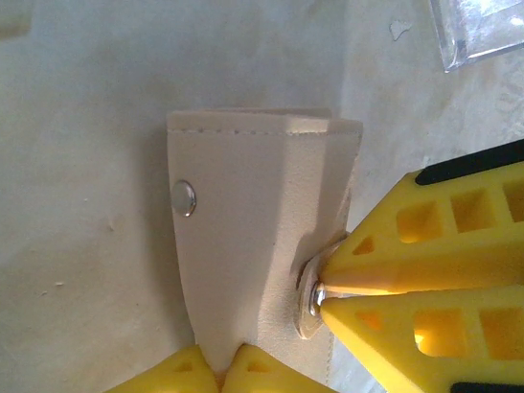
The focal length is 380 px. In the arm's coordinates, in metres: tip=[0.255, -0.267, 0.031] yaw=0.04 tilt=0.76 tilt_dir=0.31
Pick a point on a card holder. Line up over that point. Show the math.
Card holder: at (242, 211)
Where the gripper would land: (177, 341)
Offset right in the image ~ -0.001 m
Offset up in the image ~ 0.042 m
Image right, in the arm's axes = (cos(yaw), sin(yaw)) = (cos(0.04), sin(0.04)) = (0.999, 0.040)
Image up, in the arm's axes = (-sin(yaw), cos(yaw)) = (-0.040, 0.999)
Move = offset right * image right + offset up * image up = -0.001 * (0.999, 0.040) + 0.042 * (-0.040, 0.999) = (-0.003, 0.042) m
New position = tip + move = (0.255, -0.267) + (-0.003, 0.042) = (0.252, -0.225) m
Distance to move = sqrt((-0.003)**2 + 0.042**2) = 0.042 m
Lined up before moving (within 0.02 m)? 0.042 >= 0.02, so no
